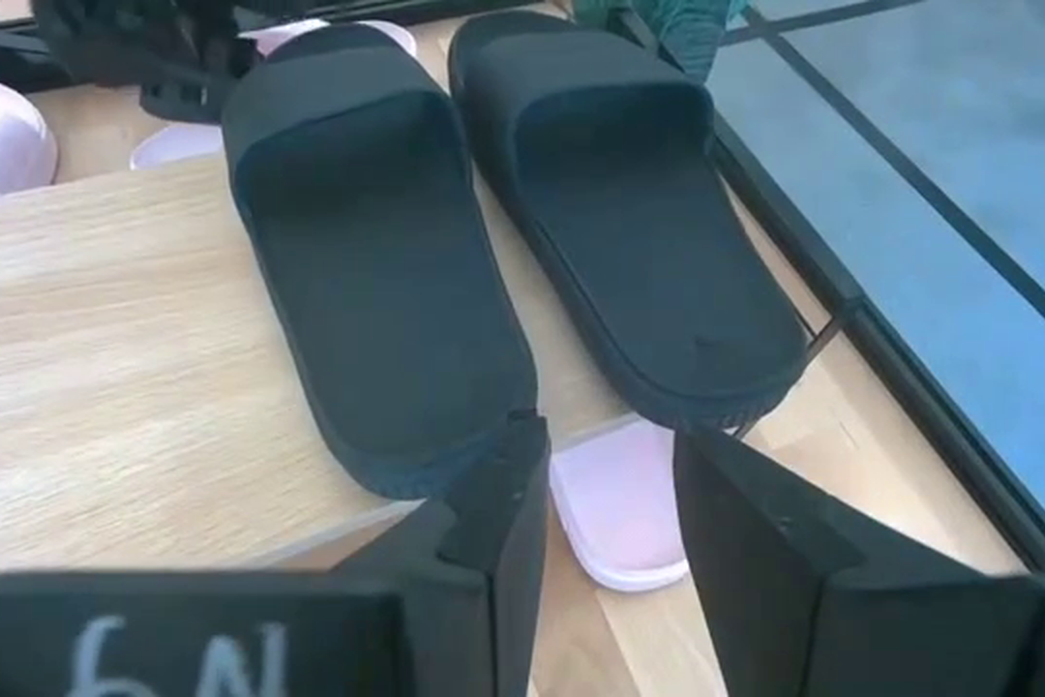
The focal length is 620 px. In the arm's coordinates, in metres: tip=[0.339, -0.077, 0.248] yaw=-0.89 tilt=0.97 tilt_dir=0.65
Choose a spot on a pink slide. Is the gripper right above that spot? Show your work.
Pink slide: at (618, 504)
Going straight down, the gripper lands at: (554, 665)
Error right in the picture ~ 0.032 m
Error up in the picture ~ 0.077 m
Picture right, in the arm's axes = (cos(yaw), sin(yaw)) = (cos(-0.89), sin(-0.89)) = (0.629, -0.777)
Picture up, in the arm's axes = (-sin(yaw), cos(yaw)) = (0.777, 0.629)
Move = error right * picture right + error up * picture up = 0.032 * (0.629, -0.777) + 0.077 * (0.777, 0.629) = (0.080, 0.024) m
Target = tip + move = (0.339, -0.077) + (0.080, 0.024) = (0.419, -0.053) m
Distance to move = sqrt(0.080**2 + 0.024**2) = 0.084 m
Lined up (within 0.02 m)? 0.084 >= 0.02, so no
